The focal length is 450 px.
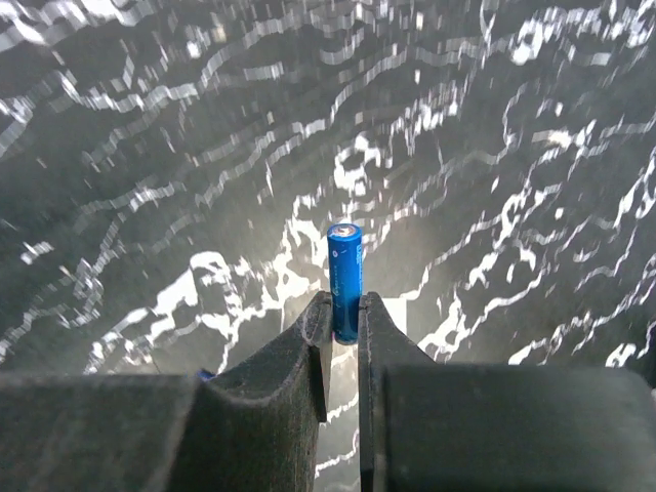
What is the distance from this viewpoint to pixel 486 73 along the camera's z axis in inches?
13.73

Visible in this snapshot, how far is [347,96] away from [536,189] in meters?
0.164

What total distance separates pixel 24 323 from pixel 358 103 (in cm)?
25.4

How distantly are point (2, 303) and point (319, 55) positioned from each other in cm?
25.6

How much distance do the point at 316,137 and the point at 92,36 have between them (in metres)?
0.158

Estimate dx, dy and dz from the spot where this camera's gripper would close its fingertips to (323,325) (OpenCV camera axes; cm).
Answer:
(-0.7, 0.1, -3.6)

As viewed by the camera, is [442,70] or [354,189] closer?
[354,189]

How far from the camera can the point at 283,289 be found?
11.63 inches

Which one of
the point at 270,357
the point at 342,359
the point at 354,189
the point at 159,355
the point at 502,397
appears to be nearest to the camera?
the point at 502,397

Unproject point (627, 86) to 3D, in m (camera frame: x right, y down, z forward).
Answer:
(0.267, -0.142, 0.371)

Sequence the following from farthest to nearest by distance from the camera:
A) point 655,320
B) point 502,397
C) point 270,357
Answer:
point 655,320 → point 270,357 → point 502,397

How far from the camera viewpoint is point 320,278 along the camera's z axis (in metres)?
0.300

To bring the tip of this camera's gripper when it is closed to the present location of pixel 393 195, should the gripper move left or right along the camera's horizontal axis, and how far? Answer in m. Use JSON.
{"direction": "right", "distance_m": 0.041}

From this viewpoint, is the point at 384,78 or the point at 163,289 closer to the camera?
the point at 163,289

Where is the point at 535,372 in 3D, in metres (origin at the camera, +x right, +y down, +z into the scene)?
(0.015, 0.009, 0.032)

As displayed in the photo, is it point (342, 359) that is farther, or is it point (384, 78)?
point (384, 78)

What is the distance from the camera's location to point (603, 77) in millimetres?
368

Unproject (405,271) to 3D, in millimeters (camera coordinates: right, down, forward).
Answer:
(55, 18, 310)

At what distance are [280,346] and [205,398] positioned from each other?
6.3 centimetres

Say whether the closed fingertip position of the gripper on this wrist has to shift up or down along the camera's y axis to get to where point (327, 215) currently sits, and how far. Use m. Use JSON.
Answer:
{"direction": "up", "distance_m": 0.040}

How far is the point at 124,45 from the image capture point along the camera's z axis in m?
0.306

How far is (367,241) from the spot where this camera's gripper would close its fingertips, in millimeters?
164

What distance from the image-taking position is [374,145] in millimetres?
323

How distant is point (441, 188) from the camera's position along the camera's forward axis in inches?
12.81

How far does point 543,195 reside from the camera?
338mm

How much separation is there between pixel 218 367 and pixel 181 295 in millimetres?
50

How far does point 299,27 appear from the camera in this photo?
0.329m
